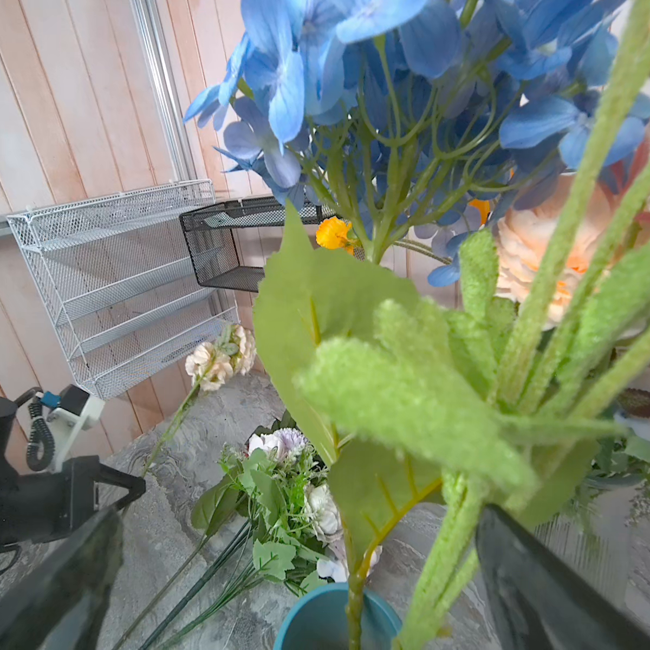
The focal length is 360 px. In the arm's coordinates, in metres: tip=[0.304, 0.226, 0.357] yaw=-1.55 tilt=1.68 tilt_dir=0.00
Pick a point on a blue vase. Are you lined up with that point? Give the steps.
Blue vase: at (316, 621)
Spot straight below the gripper: below the image
Error right in the image ≈ -0.011 m
Error up in the image ≈ 0.065 m
Image right, in the arm's axes = (cos(yaw), sin(yaw)) = (cos(-1.55), sin(-1.55)) = (0.021, -1.000)
Image up, in the arm's axes = (-sin(yaw), cos(yaw)) = (1.000, 0.021)
Move = error right * image right + error up * image up = -0.011 * (0.021, -1.000) + 0.065 * (1.000, 0.021) = (0.065, 0.012) m
Target = tip + move = (0.304, 0.226) + (0.065, 0.012) = (0.369, 0.238) m
Distance to move = sqrt(0.065^2 + 0.012^2) = 0.066 m
Lined up (within 0.02 m)? 0.066 >= 0.02, so no
